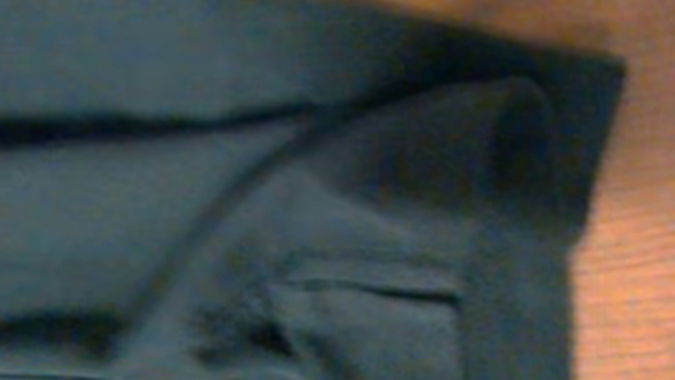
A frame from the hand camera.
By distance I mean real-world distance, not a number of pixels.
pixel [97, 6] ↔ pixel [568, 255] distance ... 158 mm
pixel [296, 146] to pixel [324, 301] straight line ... 46 mm
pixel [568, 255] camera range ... 162 mm
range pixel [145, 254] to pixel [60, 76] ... 63 mm
